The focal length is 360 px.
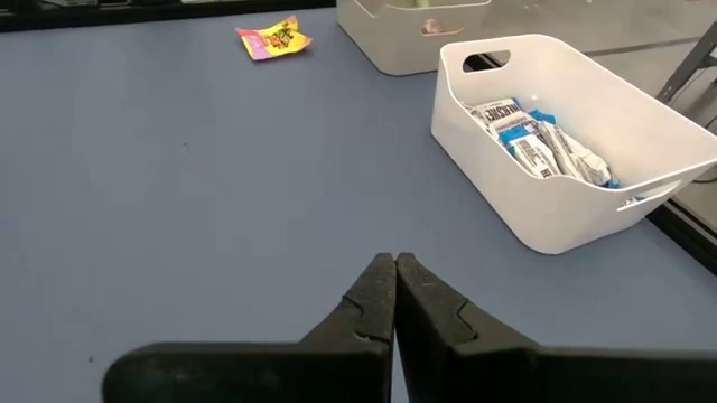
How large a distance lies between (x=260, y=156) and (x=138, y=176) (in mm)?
99

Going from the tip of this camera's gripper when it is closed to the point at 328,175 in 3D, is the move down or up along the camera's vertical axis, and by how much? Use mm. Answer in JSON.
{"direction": "up", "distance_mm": 44}

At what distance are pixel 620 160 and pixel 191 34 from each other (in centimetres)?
50.9

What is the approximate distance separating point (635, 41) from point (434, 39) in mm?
3229

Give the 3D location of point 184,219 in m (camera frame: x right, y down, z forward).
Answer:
(-0.132, 0.012, 0.272)

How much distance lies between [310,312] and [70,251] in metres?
0.171

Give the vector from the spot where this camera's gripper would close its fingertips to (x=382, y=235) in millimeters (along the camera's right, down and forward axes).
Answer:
(6, 5, 168)

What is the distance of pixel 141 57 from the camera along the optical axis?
0.422 m

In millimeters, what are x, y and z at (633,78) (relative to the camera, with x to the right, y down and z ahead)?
(1759, -812, 2324)

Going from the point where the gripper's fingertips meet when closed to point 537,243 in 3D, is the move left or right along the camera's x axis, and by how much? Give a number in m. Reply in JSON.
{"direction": "right", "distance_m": 0.122}

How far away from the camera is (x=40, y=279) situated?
9.08 inches

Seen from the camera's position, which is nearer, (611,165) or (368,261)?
(368,261)

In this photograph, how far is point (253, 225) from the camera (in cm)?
27.3

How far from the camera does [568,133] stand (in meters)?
0.357

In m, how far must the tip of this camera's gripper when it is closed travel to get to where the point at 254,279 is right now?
0.161

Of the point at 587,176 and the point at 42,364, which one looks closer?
the point at 42,364

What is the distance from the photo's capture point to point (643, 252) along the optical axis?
0.936 feet

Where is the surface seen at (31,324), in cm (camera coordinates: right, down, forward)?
(-19.3, 7.0, 21.2)

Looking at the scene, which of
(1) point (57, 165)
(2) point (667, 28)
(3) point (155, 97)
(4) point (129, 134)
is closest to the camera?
(1) point (57, 165)

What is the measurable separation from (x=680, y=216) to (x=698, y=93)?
107.97 inches

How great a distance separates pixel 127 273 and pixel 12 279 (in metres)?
0.067

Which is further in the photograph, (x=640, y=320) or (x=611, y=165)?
(x=611, y=165)

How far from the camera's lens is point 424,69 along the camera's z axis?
444 mm

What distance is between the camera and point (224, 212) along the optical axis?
28.0 centimetres

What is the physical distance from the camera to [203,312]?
225mm

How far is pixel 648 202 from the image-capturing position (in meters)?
0.253

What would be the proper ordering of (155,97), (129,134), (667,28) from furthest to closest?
(667,28) → (155,97) → (129,134)
